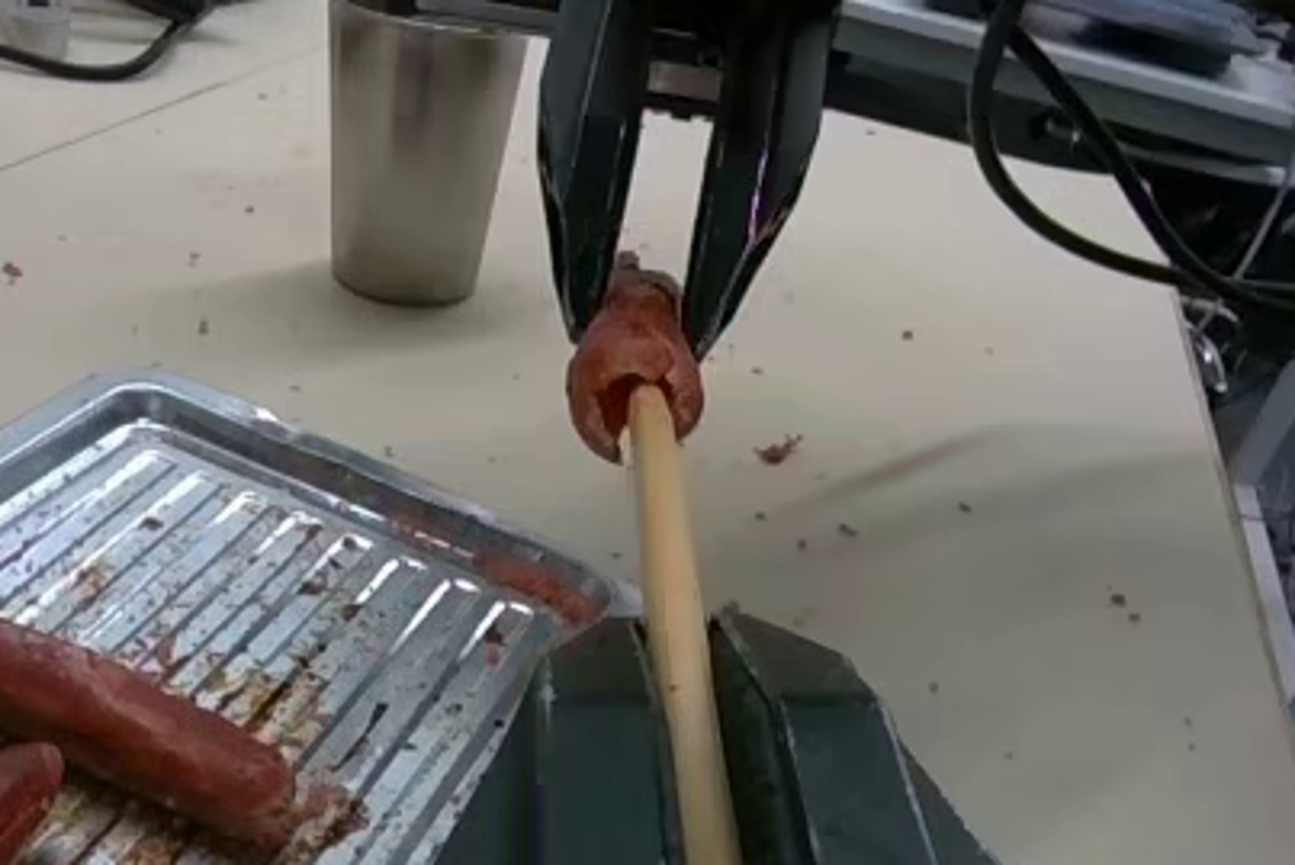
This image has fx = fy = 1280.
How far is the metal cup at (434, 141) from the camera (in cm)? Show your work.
Actual size ≈ 5.2 cm
Opposite edges: (329, 141), (506, 141)
Apparent size = 506 − 329 = 177 px
Depth = focal length × actual size / apparent size = 1280 × 5.2 / 177 = 37.6 cm
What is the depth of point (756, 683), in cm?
8.3
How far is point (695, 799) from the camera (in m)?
0.081
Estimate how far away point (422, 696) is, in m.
0.240
